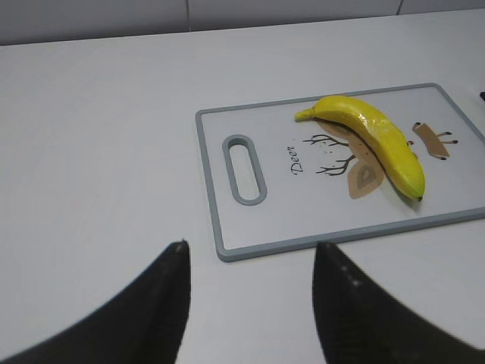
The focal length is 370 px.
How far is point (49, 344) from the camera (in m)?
0.07
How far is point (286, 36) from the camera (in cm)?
65.9
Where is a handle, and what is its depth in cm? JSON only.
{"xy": [236, 139], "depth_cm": 48.5}
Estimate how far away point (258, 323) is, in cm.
34.0
